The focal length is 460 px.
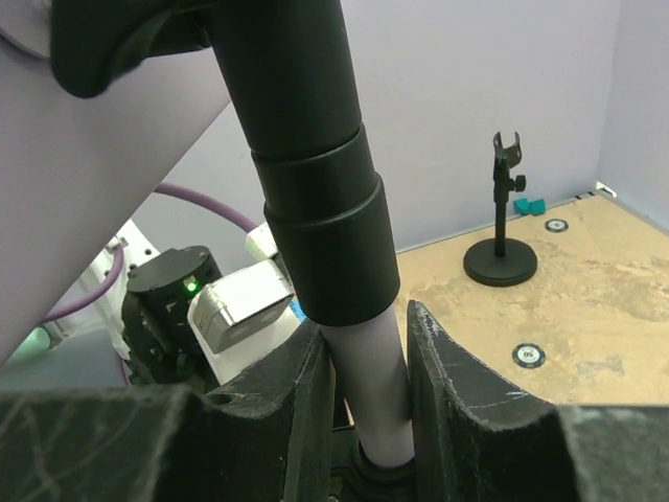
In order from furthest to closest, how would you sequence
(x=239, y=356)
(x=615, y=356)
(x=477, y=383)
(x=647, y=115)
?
(x=647, y=115) → (x=615, y=356) → (x=239, y=356) → (x=477, y=383)

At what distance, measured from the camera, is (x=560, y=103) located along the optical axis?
776 millimetres

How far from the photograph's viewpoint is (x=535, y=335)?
0.574 meters

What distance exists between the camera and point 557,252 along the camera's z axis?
27.70 inches

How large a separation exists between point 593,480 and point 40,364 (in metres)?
0.871

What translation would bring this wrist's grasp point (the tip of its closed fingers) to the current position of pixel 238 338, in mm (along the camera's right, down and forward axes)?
(-60, 17, 89)

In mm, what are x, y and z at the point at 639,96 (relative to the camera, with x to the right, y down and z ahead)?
(514, -261, 718)

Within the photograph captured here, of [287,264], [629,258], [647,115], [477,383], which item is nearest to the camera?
[477,383]

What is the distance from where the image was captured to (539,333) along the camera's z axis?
0.577 metres

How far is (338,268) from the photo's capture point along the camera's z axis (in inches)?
3.71

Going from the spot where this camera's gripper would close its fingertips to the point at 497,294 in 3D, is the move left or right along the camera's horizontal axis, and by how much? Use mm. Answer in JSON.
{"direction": "right", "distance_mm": 231}

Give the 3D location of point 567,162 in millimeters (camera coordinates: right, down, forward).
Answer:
(451, -172, 841)

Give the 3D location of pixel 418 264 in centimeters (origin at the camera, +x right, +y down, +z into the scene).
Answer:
(14.4, 2.2, 76.0)

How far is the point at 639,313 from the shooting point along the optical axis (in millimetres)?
564

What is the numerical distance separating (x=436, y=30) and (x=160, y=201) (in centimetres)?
49.7

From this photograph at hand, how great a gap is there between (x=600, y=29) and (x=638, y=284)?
43.6cm

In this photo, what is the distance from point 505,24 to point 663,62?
25.0cm

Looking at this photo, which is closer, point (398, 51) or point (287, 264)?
point (287, 264)

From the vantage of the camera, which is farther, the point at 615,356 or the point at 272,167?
the point at 615,356

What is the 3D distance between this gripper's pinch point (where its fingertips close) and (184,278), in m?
0.174

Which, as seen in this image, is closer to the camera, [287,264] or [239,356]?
[287,264]

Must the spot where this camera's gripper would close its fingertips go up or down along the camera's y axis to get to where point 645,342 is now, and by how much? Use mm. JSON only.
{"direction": "down", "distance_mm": 86}

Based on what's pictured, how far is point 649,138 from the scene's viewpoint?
0.715m

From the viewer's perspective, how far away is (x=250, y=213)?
766 mm

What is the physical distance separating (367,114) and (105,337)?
55.2 cm

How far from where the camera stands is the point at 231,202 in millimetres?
750

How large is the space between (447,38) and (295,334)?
0.693 m
